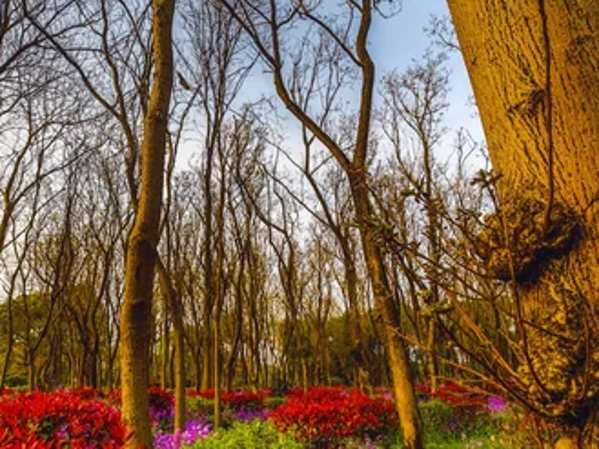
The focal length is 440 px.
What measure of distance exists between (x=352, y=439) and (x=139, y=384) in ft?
18.5

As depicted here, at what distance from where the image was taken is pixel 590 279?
112 cm

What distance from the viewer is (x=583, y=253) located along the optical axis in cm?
114

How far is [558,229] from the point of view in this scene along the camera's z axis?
3.80 feet

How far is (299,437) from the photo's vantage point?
749 cm

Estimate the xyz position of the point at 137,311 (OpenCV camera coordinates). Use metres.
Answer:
(-1.36, 0.73, 3.51)

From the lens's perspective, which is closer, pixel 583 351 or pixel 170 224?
pixel 583 351

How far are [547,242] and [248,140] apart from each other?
40.1ft

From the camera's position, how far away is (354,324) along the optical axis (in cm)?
1256

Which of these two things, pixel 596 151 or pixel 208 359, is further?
pixel 208 359

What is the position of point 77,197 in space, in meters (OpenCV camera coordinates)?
(-7.93, -0.93, 14.97)

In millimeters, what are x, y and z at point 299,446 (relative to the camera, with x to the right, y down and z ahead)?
(-22, 1984, 3845)

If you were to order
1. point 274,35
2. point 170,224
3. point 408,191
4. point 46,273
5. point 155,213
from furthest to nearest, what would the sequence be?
point 46,273, point 170,224, point 274,35, point 155,213, point 408,191

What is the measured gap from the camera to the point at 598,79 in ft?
3.87

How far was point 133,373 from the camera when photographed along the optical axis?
3.49 meters

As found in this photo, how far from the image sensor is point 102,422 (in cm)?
572

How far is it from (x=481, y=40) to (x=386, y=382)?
25699 millimetres

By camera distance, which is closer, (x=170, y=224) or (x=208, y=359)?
(x=170, y=224)

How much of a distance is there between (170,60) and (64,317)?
18.7 meters

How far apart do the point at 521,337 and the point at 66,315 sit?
2199 cm

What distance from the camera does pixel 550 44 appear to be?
4.02 feet

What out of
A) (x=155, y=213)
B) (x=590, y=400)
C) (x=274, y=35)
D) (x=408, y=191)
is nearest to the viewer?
(x=590, y=400)

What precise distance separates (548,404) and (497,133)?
2.40 ft
